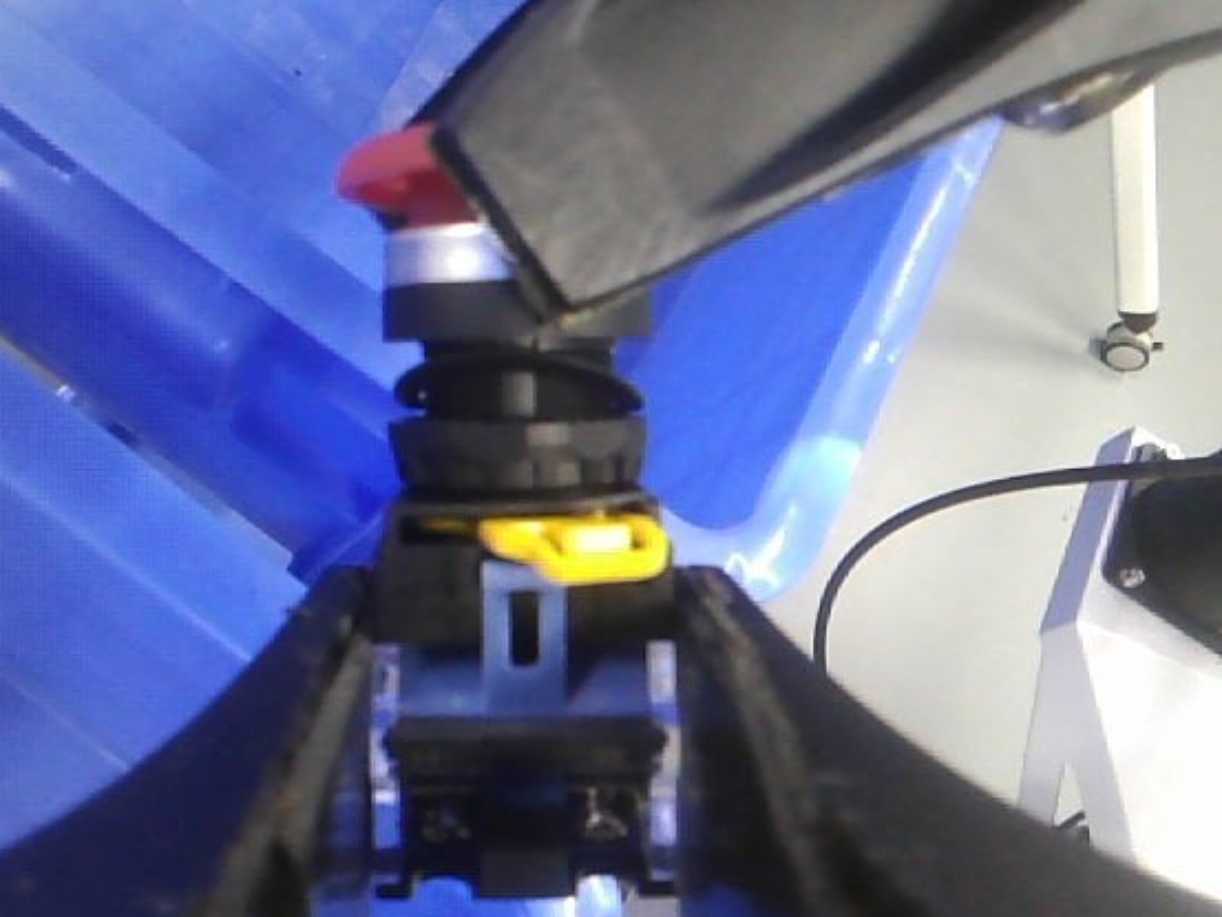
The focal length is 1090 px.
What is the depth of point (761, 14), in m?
0.099
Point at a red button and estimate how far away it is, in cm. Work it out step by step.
Position in the image: (396, 166)
Edges: (373, 137), (418, 226)
Size in pixels = √((418 - 373)² + (226 - 137)²) = 100 px
Real size ≈ 1.0 cm
Distance = focal length · real size / size in pixels = 1090 · 1.0 / 100 = 10.9 cm
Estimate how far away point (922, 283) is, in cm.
28.4
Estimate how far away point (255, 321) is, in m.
0.218
